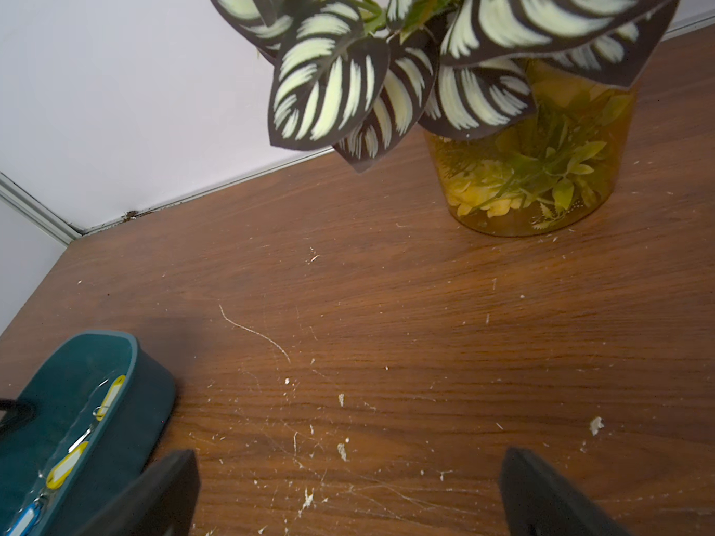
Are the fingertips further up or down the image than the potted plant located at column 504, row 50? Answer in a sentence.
The fingertips are further down in the image.
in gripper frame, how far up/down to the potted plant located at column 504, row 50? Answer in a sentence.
The gripper's vertical error to the potted plant located at column 504, row 50, expressed in its own frame, is 9.6 centimetres up.
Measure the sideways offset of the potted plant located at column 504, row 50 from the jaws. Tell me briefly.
Something like 4.3 centimetres to the right.
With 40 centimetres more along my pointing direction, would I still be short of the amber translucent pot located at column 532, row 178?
Nope.
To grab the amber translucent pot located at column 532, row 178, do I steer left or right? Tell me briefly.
right
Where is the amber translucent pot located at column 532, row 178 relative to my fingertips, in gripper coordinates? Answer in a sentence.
You'd move 13.6 centimetres to the right, 3.2 centimetres up and 19.7 centimetres forward.
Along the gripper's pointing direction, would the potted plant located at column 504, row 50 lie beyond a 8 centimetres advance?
Nope.
